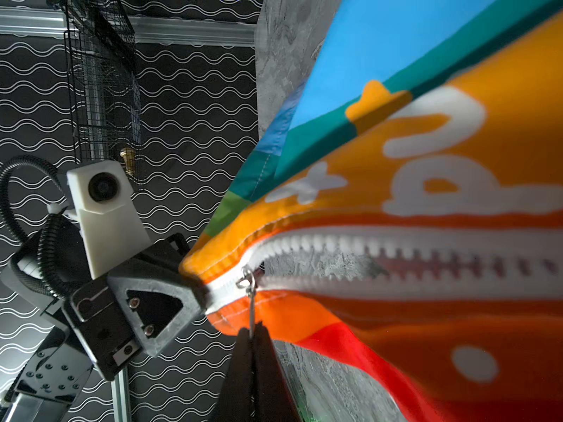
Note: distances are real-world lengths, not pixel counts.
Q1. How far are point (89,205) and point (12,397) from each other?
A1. ~24.8 cm.

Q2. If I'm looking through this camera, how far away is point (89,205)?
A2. ~15.4 cm.

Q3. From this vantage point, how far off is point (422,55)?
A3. ~7.3 cm.

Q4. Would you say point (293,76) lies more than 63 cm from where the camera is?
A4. No.

